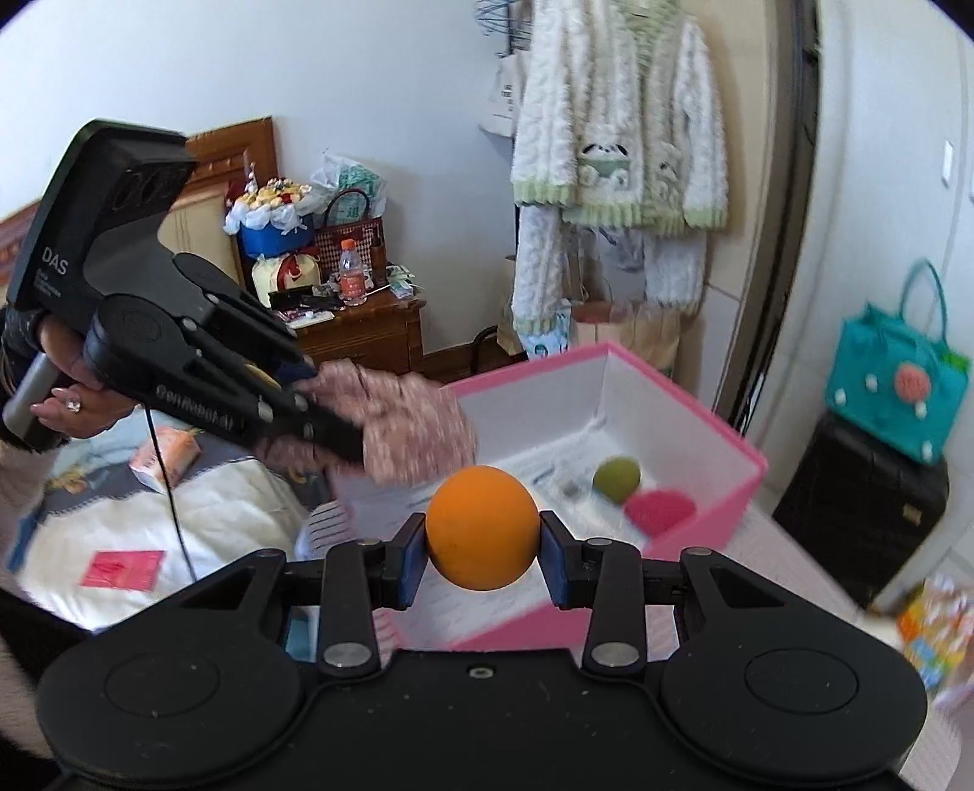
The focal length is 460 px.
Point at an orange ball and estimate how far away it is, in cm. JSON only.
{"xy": [481, 517], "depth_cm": 13.0}
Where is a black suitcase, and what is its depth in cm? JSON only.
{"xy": [860, 506], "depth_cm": 65.9}
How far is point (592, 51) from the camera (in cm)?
68.2
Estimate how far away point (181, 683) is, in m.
0.04
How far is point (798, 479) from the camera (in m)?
0.79
